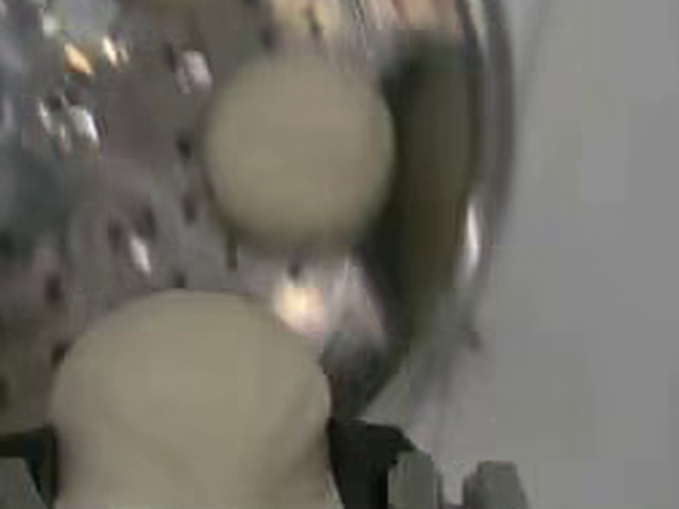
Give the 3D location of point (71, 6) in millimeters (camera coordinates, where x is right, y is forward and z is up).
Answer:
(-98, 315, 92)

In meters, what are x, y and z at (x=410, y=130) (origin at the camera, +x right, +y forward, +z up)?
(0.025, 0.346, 0.047)

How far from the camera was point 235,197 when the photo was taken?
32.4 centimetres

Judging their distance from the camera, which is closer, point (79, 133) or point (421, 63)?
point (79, 133)

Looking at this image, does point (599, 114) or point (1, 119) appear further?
point (599, 114)

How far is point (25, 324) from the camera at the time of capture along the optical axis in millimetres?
303

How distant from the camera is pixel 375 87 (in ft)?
1.118

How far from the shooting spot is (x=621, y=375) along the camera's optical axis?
63.9cm

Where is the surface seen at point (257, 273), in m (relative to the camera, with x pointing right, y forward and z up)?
(-0.033, 0.351, -0.007)

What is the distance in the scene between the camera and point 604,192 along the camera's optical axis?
0.617m

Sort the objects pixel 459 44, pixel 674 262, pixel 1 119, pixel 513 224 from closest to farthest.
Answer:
pixel 1 119, pixel 459 44, pixel 513 224, pixel 674 262

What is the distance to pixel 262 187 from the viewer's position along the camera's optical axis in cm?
31.7

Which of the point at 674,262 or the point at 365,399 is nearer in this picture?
the point at 365,399

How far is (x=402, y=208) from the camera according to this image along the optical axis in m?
0.342

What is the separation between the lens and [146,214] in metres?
0.328

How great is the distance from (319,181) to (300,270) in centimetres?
4.7

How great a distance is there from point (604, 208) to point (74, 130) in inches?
15.88

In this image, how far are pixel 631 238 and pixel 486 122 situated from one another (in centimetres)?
35.0

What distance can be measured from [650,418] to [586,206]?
0.506ft

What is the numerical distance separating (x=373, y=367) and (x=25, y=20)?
17.7 centimetres

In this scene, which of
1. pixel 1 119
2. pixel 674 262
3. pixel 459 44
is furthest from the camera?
pixel 674 262

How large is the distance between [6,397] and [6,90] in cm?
11.0

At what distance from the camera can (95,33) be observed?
0.320 m
